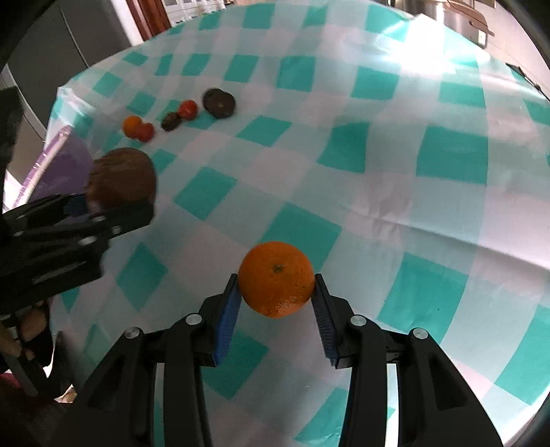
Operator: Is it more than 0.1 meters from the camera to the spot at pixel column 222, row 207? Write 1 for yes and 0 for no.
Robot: 1
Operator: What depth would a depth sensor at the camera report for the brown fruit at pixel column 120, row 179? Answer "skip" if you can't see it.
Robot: Somewhere near 0.12 meters.
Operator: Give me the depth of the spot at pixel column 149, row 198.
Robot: The spot at pixel column 149, row 198 sits about 0.14 meters away.
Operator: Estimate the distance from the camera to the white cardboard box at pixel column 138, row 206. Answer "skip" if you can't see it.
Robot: skip
